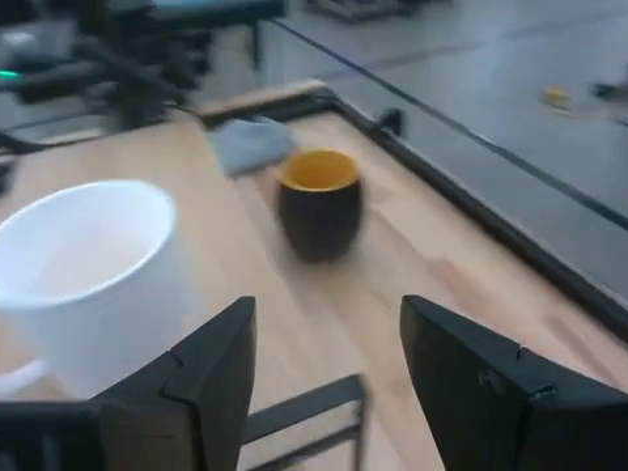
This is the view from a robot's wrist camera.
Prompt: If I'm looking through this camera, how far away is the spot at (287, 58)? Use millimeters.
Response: 3803 millimeters

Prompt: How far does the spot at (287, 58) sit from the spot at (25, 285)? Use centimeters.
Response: 395.8 centimeters

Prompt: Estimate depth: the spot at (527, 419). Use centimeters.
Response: 5.9 centimeters

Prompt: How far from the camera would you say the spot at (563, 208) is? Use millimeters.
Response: 2018 millimeters

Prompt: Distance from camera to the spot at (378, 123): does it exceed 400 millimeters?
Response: yes

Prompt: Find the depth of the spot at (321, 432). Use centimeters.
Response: 20.7 centimeters

